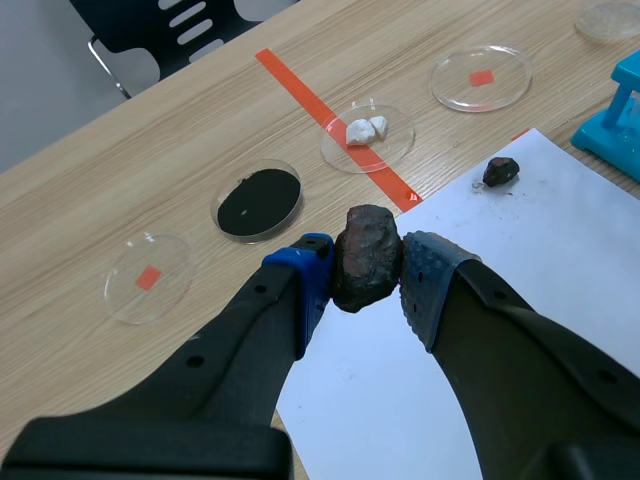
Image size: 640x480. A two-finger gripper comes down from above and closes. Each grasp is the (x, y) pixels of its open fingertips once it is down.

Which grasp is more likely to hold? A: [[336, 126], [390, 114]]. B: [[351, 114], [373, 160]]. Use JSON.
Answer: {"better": "B", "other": "misses"}

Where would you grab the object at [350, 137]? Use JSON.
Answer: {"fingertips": [[340, 142], [393, 126]]}

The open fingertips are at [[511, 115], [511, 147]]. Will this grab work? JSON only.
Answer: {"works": false, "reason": "misses"}

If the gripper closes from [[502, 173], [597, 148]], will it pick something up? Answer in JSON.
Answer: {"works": false, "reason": "finger_hits_object"}

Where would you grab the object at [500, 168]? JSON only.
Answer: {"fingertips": [[478, 203], [518, 148]]}

